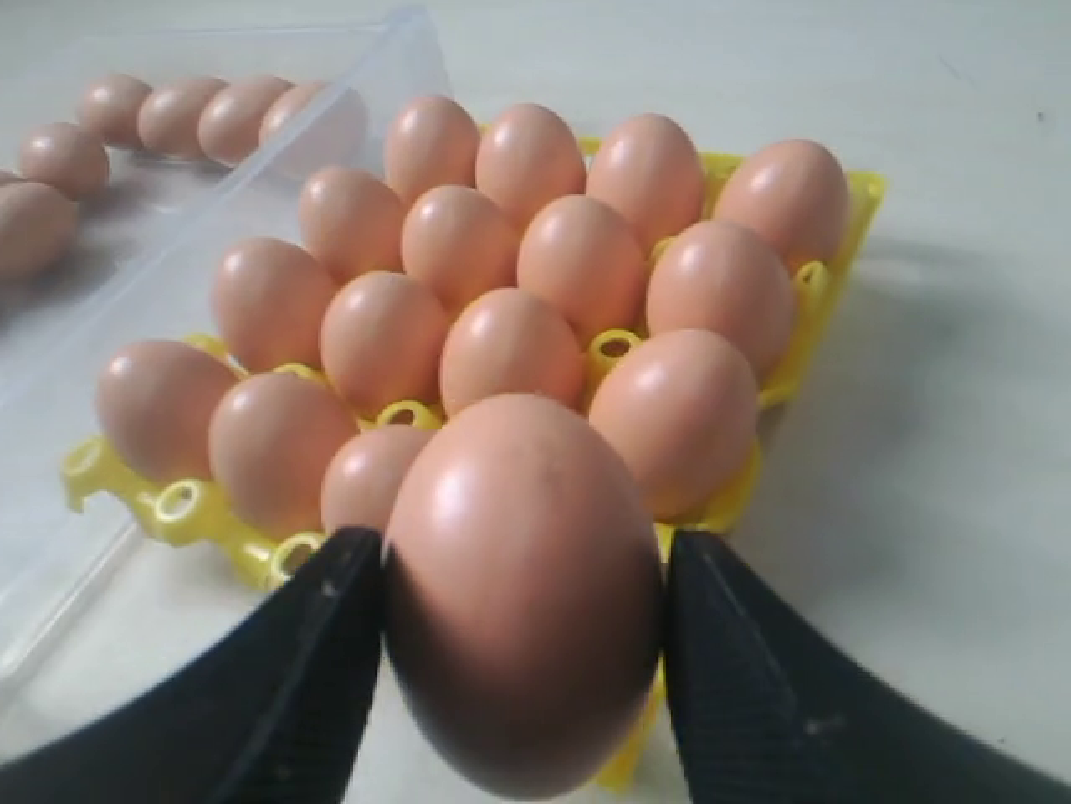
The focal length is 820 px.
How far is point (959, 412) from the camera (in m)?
0.270
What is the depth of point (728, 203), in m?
0.272
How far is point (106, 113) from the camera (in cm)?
47.2
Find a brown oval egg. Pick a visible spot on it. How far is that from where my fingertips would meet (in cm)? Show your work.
Where the fingertips would meet: at (529, 585), depth: about 12.0 cm
Brown oval egg: at (161, 389), depth: about 25.5 cm
Ahead = object depth - fingertip depth = 25.5 - 12.0 = 13.5 cm
Right of the fingertips: about -11.4 cm
Down from the fingertips: about -2.5 cm
Total distance = sqrt(ahead^2 + right^2 + down^2) = sqrt(13.5^2 + (-11.4)^2 + (-2.5)^2) = 17.8 cm
